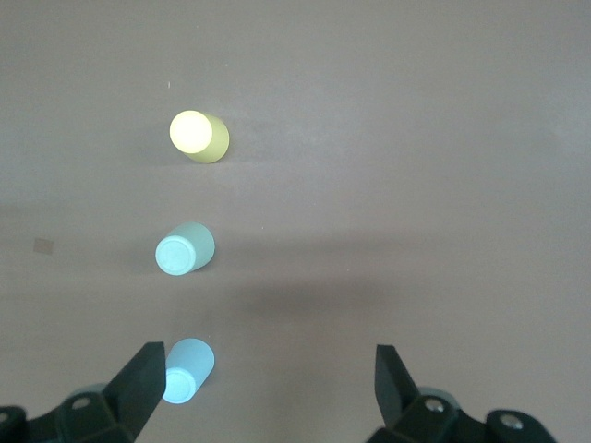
What depth would a depth sensor at the camera report for the pale blue cup at pixel (x=187, y=248)? No need to be exact. Tell me briefly.
Answer:
About 49 centimeters from the camera.
The pale blue cup at pixel (x=187, y=248) on the left side of the tool?
Answer:
yes
